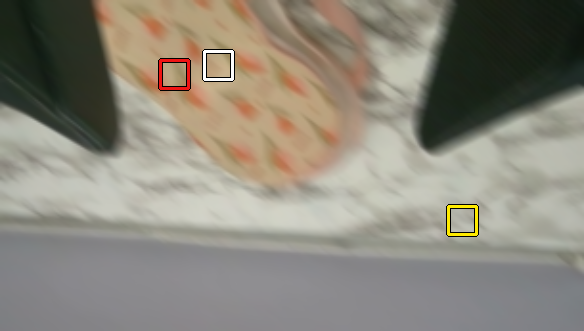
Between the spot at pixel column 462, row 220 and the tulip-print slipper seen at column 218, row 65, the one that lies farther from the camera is the spot at pixel column 462, row 220.
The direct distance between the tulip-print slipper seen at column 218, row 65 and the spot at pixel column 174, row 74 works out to 5 cm.
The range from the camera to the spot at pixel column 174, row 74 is 49 cm.
